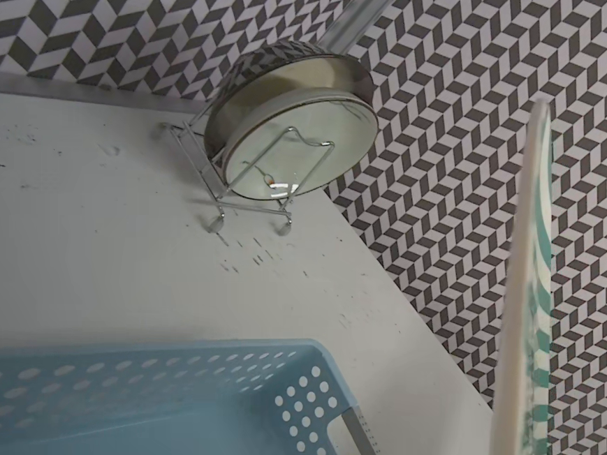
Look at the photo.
What is the true 3D distance from the spot at <159, 274> to the spot at <211, 434>?
A. 15.3 cm
B. 9.4 cm
Answer: A.
Of the spot at <481, 50> and the spot at <66, 407>, which is a longer way from the camera?
A. the spot at <481, 50>
B. the spot at <66, 407>
Answer: A.
Okay, the spot at <211, 434> versus the spot at <52, 193>: which one's closer to the camera?
A. the spot at <52, 193>
B. the spot at <211, 434>
Answer: B.
